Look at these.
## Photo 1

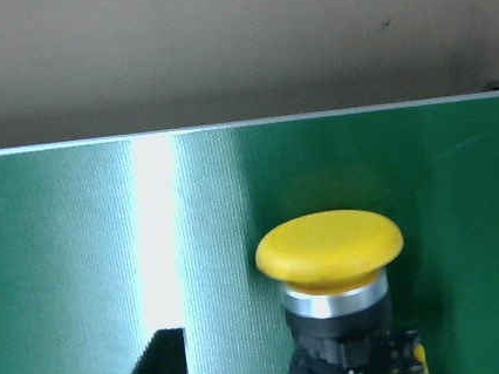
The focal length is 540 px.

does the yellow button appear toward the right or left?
right
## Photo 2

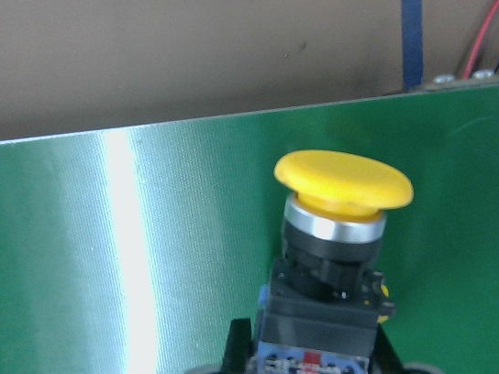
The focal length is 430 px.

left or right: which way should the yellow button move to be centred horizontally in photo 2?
left
